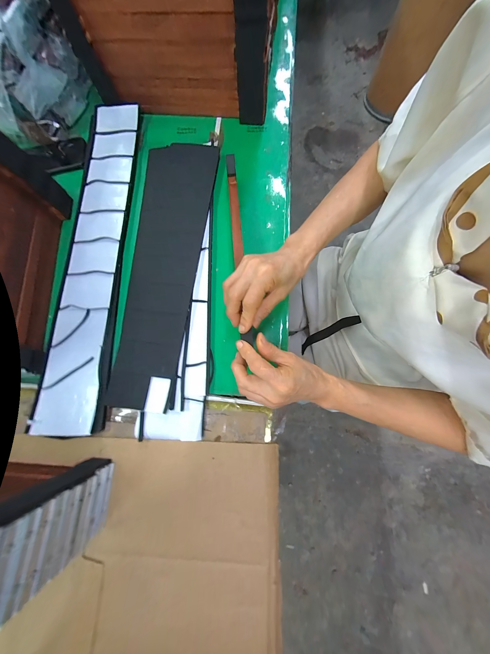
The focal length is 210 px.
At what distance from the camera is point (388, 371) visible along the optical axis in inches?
14.41

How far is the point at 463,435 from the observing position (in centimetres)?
23.0

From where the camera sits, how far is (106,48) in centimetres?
38.2

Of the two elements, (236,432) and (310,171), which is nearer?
(236,432)

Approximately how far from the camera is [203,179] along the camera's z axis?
390 millimetres

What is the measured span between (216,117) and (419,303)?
0.546 m

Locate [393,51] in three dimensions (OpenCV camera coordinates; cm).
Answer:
(76.4, -141.7, 110.6)

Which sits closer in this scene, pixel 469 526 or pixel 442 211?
pixel 442 211

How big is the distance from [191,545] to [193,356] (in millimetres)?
243

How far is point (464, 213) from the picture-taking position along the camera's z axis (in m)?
0.155

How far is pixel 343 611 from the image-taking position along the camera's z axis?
779 mm

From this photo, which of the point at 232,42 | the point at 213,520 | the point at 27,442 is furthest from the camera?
the point at 232,42

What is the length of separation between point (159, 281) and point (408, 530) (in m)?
1.257

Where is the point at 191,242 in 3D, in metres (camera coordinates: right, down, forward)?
(-0.090, -0.143, 0.362)

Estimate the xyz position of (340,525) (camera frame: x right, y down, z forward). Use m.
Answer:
(0.368, 0.766, 0.827)

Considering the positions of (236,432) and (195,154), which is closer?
(236,432)

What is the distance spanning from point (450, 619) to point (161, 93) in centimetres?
177.9

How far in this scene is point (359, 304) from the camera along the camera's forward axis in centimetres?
28.7

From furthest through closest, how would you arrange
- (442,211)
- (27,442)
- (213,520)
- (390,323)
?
(27,442)
(213,520)
(390,323)
(442,211)

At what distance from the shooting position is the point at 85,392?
12.80 inches

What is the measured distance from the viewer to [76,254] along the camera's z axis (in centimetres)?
38.6

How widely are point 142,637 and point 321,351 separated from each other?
460mm

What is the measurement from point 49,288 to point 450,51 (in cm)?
56.1
